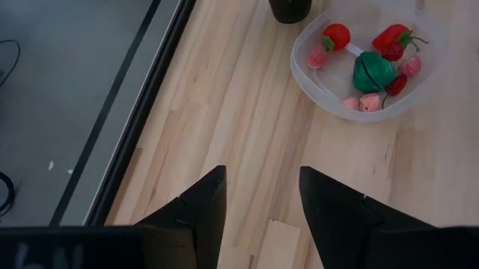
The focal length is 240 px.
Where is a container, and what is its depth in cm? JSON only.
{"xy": [367, 15], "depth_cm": 37.8}
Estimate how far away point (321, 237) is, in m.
0.085
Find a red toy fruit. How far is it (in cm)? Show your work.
Pixel: (337, 34)
Endpoints: (336, 23), (336, 51)
Size in pixels = 51 - 23 = 28 px
Physical size: about 3.9 cm
Distance = focal length * physical size / size in pixels = 240 * 3.9 / 28 = 33.4 cm
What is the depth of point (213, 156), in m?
0.375
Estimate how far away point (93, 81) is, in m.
1.689
